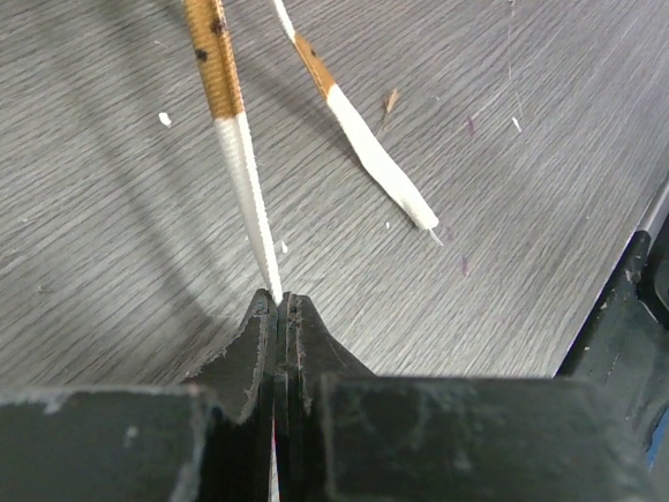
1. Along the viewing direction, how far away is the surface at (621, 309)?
10.9 in.
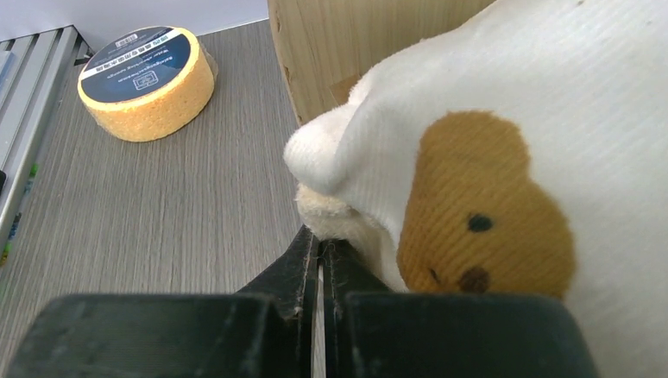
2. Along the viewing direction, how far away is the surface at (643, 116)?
2.1 in.
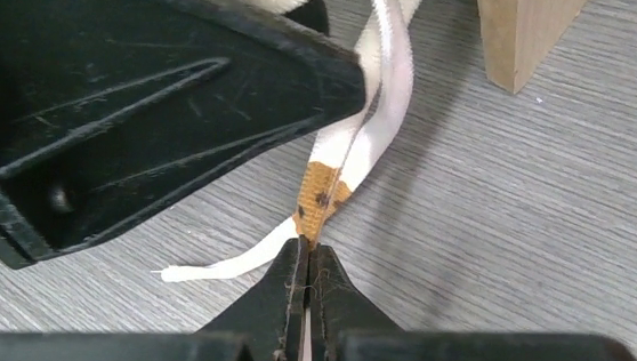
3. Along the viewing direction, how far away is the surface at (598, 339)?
1.4 in.
